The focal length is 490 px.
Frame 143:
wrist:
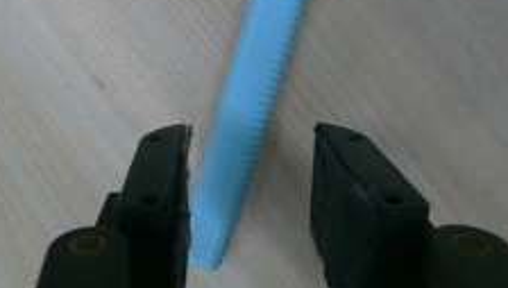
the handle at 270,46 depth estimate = 4 inches
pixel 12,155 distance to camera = 5 inches
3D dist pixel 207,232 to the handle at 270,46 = 2 inches
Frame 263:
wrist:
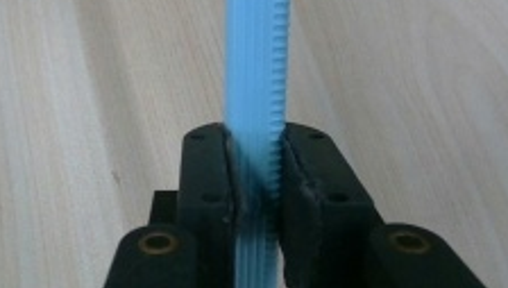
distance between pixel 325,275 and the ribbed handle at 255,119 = 1 inch
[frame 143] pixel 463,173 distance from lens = 5 inches
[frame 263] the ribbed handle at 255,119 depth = 3 inches
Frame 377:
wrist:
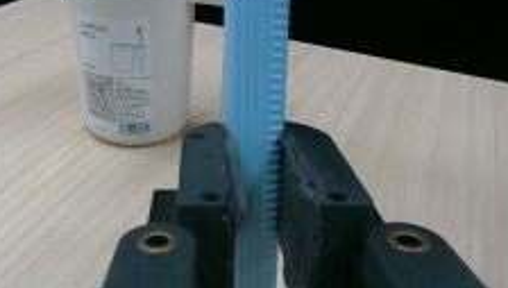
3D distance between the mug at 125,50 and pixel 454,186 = 8 inches
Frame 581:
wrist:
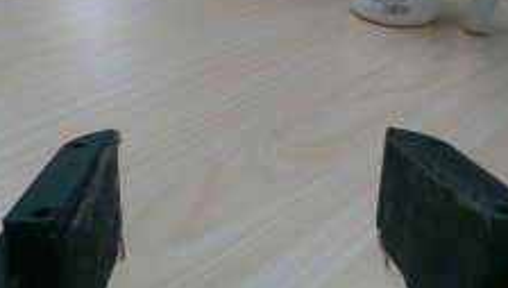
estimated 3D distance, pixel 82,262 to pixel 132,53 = 11 inches
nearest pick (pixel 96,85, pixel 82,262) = pixel 82,262
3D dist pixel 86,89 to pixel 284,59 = 5 inches
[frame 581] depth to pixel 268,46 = 14 inches
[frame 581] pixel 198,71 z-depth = 12 inches
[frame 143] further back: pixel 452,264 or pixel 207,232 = pixel 207,232
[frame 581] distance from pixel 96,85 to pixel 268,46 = 5 inches
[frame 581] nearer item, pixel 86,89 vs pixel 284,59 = pixel 86,89
